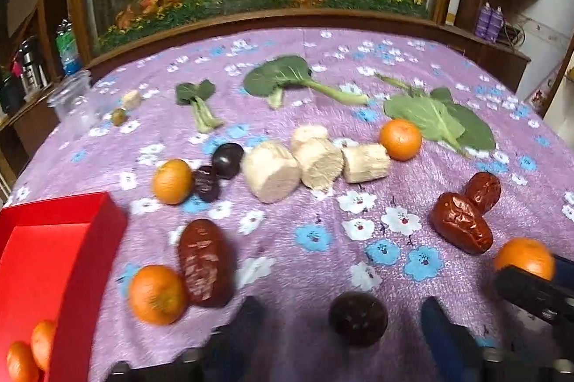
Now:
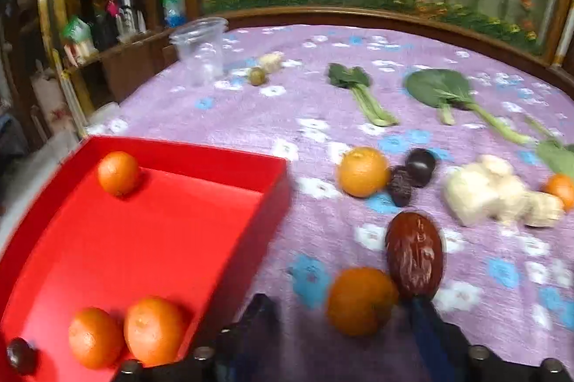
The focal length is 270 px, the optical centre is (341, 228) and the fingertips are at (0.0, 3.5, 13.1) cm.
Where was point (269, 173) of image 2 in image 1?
[94, 207]
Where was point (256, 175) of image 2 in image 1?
[87, 210]
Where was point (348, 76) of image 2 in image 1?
[189, 93]
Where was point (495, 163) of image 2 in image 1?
[308, 131]
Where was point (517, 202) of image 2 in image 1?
[315, 163]
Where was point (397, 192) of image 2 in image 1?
[199, 191]
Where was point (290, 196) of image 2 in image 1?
[126, 219]
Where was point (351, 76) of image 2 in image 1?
[193, 91]
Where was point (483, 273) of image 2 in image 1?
[286, 244]
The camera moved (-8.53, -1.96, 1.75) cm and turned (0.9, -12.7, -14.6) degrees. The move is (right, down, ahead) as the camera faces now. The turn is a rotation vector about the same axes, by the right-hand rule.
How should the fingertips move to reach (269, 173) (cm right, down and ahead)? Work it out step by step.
Match in image 1: (94, 207)
Lens distortion: too large to triangulate
Depth ≈ 15.3 cm
Right of the camera = (x - centre x) × depth / focal length = (269 - 341) × 15.3 / 270 = -4.1 cm
Down from the camera = (y - centre y) × depth / focal length = (173 - 228) × 15.3 / 270 = -3.1 cm
Offset = (right, down, depth) - fingertips = (-4.1, -3.1, 15.3) - (0.0, 3.5, 13.1) = (-4.1, -6.6, 2.2) cm
Between the fingers? no
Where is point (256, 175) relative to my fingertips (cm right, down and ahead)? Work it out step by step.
Match in image 1: (87, 210)
Lens distortion: too large to triangulate
Depth ≈ 15.7 cm
Right of the camera ≈ -5.2 cm
Down from the camera ≈ -3.2 cm
Offset = (right, down, depth) - fingertips = (-5.2, -3.2, 15.7) - (0.0, 3.5, 13.1) = (-5.2, -6.7, 2.6) cm
Between the fingers? no
